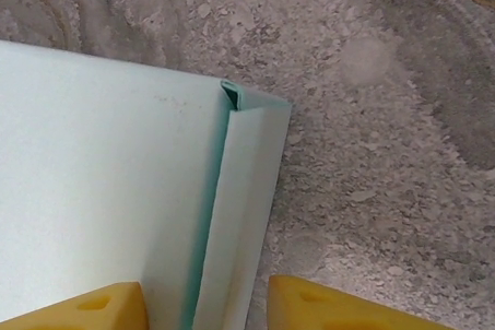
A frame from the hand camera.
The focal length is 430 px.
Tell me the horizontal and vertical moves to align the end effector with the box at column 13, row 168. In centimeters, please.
Aiming the tool tip at the box at column 13, row 168 without moving forward requires 4.9 centimetres to the left and 1.8 centimetres up.
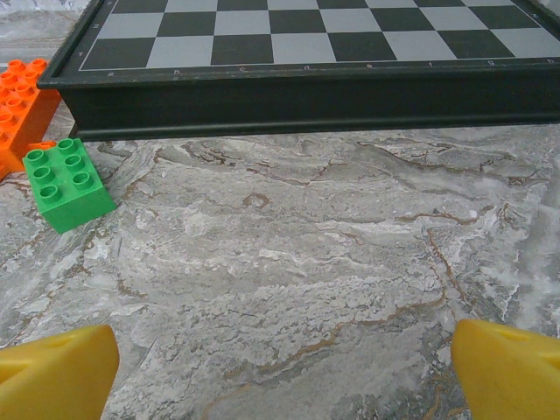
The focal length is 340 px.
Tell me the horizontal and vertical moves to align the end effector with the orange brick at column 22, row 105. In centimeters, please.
Aiming the tool tip at the orange brick at column 22, row 105 without moving forward requires 16.6 centimetres to the left and 4.0 centimetres up.
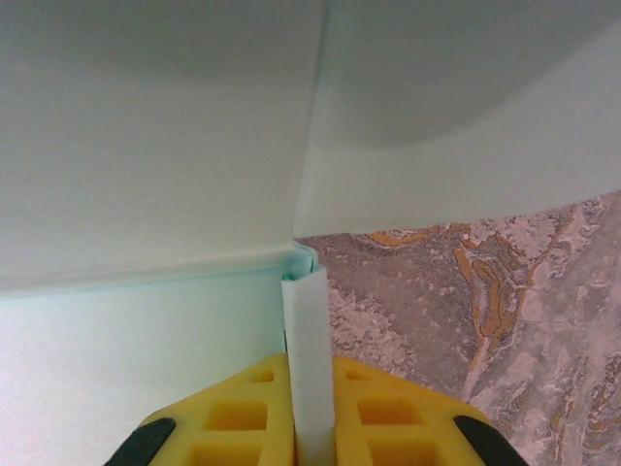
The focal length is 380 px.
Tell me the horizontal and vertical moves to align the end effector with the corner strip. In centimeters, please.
Aiming the tool tip at the corner strip without moving forward requires 0.2 centimetres to the left and 2.3 centimetres up.
